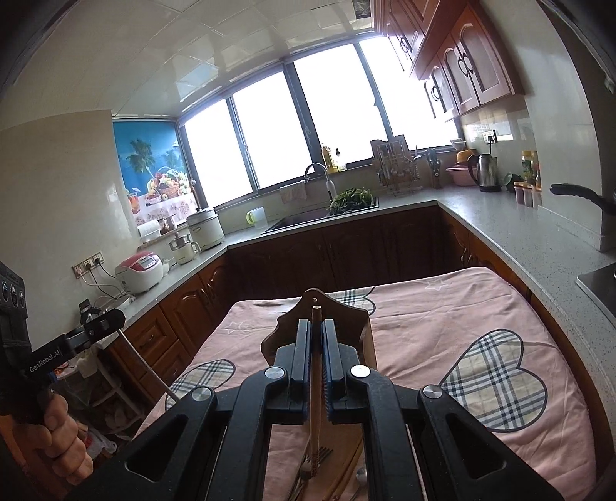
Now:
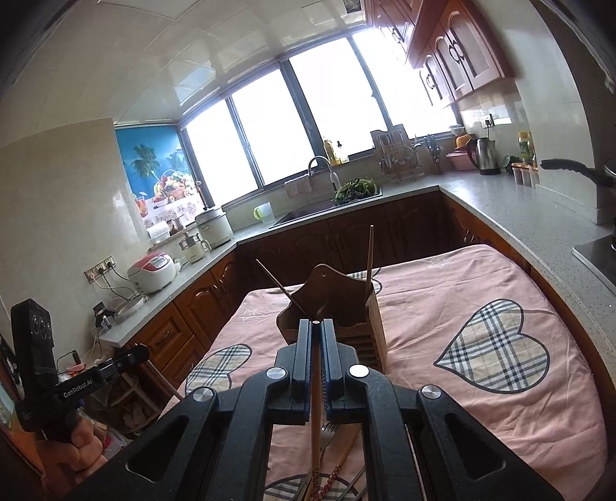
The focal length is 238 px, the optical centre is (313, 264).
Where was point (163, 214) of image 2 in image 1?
[155, 212]
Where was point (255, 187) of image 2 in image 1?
[249, 190]
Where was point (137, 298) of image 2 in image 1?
[123, 297]
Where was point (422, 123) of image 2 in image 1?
[423, 135]
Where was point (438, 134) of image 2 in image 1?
[439, 147]
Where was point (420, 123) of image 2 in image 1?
[421, 134]
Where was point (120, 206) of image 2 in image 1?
[112, 201]
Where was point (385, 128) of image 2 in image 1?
[386, 138]
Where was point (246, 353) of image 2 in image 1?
[229, 371]
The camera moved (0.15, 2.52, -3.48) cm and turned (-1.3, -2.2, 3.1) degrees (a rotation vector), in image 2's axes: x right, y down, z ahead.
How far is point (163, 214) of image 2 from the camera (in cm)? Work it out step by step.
In image 1: (155, 212)
Lens distortion: too large to triangulate
Depth by eye ≈ 180.4 cm
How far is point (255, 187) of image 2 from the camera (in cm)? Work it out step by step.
In image 1: (249, 190)
Lens distortion: small
Without the rotation = (249, 190) rotated by (1.3, 2.2, -3.1) degrees = (254, 188)
Parallax in x = 254 − 255 = -1 px, too small to triangulate
Depth by eye ≈ 223.9 cm
